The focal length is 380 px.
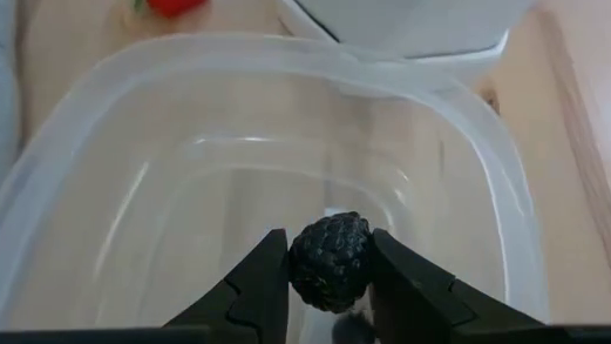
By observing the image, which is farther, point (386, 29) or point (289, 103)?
point (289, 103)

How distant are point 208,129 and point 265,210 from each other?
0.051 m

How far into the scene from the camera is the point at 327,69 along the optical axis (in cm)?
16.6

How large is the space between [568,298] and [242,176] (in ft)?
0.484

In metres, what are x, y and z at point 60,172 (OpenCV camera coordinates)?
(-0.089, 0.000, 0.135)

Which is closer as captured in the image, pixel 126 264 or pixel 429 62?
pixel 126 264

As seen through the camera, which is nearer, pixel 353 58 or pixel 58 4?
pixel 353 58

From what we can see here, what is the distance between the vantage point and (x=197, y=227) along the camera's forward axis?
167 mm

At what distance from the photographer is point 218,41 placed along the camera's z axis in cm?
15.9

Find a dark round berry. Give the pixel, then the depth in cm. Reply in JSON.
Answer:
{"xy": [354, 335], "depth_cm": 13.9}

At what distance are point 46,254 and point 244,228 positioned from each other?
0.285ft

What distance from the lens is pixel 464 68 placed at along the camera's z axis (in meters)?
0.186

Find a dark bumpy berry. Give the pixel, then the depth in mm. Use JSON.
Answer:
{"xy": [327, 254], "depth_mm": 97}

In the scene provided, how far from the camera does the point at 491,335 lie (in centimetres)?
5.2

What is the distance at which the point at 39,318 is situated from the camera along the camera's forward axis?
5.88 inches

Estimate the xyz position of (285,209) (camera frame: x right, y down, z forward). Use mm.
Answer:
(-9, 17, 171)

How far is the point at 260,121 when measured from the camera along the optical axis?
7.47 inches

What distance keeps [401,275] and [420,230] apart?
0.094 m

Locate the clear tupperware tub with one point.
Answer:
[138, 148]

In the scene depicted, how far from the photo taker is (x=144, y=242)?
16.3cm
